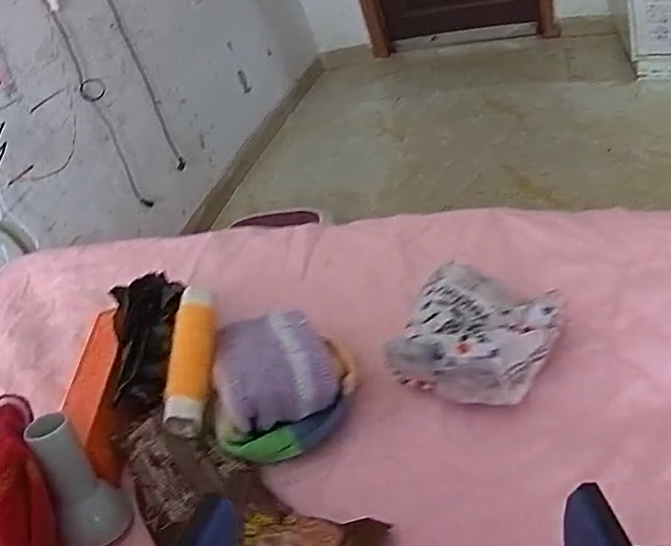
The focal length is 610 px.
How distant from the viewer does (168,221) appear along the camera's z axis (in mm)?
1846

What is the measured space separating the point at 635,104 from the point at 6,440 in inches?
85.47

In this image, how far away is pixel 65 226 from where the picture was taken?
1442mm

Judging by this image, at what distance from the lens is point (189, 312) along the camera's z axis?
231 mm

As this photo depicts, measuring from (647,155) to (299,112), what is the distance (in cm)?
150.9

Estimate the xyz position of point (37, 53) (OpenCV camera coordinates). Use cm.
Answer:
(-75.9, -57.2, 134.1)

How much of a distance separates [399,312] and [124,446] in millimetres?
127

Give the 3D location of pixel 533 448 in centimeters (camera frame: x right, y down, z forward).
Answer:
(6.4, 5.6, 18.4)

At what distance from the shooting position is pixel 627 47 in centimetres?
217.9

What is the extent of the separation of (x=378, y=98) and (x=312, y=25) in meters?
0.731

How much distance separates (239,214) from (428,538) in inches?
76.36

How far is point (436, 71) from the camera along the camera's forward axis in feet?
8.428

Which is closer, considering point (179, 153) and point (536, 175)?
point (536, 175)

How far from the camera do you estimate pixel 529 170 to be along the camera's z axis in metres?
1.752

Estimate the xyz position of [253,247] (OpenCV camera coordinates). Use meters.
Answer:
(-0.045, -0.015, 0.334)

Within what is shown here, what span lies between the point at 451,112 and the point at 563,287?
2.085m

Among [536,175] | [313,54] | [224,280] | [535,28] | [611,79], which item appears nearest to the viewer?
[224,280]

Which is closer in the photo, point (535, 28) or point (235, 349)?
point (235, 349)

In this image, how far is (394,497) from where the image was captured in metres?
0.188

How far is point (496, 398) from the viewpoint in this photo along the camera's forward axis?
0.633 ft

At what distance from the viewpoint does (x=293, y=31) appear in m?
2.746

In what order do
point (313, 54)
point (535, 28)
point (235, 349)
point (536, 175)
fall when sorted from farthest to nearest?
point (313, 54) > point (535, 28) > point (536, 175) > point (235, 349)

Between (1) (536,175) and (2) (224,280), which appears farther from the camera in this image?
(1) (536,175)
